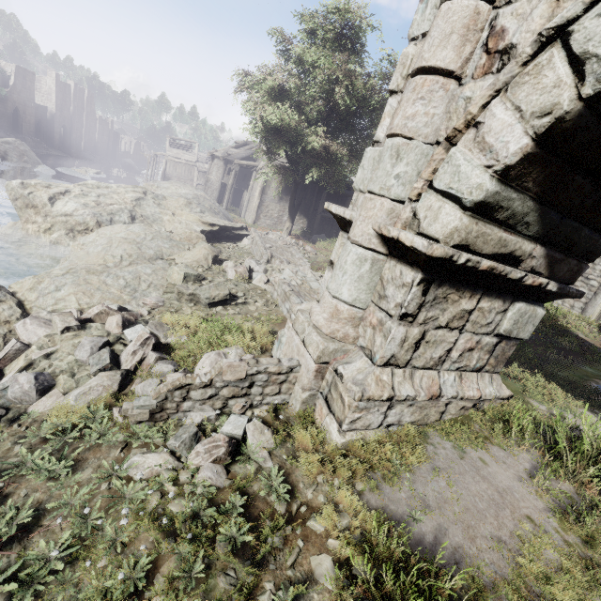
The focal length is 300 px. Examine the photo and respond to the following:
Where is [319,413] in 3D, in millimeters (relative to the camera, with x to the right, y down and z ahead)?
(258, 1518, 4031)

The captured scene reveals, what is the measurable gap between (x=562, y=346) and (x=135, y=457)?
32.4ft

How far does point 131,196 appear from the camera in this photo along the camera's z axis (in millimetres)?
14844

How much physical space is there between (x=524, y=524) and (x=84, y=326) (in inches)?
277

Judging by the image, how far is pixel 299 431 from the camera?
3.88 metres

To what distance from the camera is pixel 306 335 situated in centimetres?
416

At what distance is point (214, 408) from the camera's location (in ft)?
12.9

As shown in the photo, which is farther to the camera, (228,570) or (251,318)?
(251,318)

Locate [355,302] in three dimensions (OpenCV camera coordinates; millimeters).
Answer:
(703, 30, 3844)

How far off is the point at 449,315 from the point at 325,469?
2.31 m

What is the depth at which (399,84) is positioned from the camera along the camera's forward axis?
3879 millimetres

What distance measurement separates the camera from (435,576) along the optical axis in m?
2.41

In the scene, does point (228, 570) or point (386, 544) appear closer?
point (228, 570)

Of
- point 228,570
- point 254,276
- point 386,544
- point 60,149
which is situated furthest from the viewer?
point 60,149

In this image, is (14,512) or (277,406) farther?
(277,406)

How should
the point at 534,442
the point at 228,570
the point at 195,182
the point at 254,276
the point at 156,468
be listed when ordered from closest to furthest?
1. the point at 228,570
2. the point at 156,468
3. the point at 534,442
4. the point at 254,276
5. the point at 195,182

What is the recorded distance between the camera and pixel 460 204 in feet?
9.32

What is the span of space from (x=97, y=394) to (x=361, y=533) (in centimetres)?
379

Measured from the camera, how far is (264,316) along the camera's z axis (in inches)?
273

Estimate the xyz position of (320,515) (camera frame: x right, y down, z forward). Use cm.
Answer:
(20, 209, 292)

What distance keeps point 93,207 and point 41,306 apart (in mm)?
8454

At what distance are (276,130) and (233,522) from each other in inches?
726

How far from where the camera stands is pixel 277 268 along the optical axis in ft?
35.2
